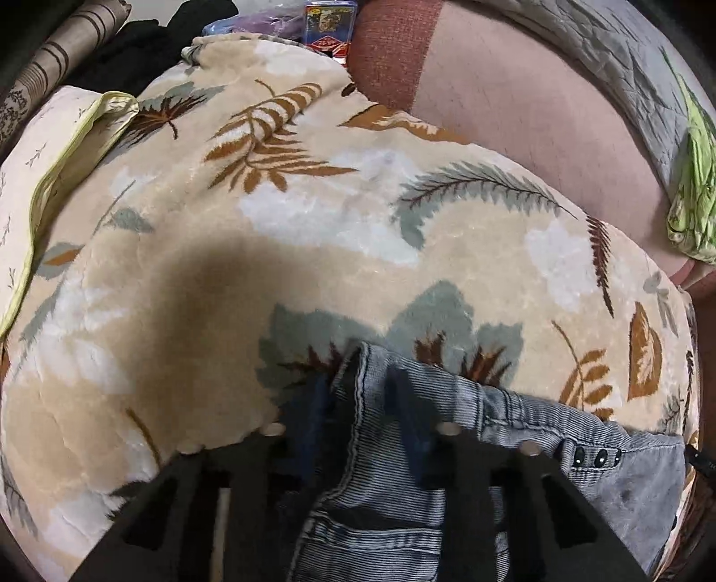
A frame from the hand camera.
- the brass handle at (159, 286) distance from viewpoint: no brass handle in view
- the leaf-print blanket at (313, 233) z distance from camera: 6in
